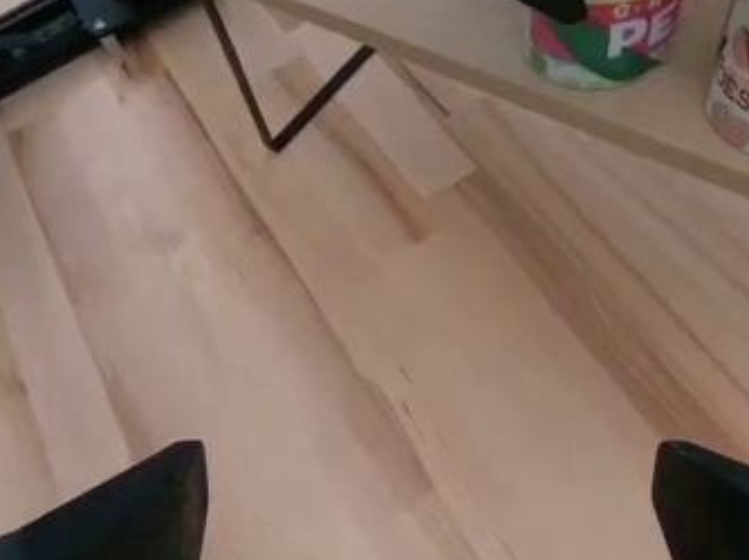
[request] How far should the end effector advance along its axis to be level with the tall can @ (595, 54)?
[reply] 20.1 cm
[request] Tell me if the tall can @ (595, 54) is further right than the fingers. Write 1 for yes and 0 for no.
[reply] 1
